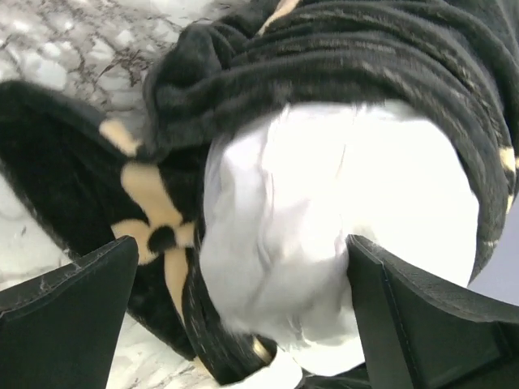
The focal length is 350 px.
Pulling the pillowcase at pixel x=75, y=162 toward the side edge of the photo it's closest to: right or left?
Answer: Left.
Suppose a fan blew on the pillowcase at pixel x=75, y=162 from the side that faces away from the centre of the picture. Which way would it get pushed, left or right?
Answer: Right.
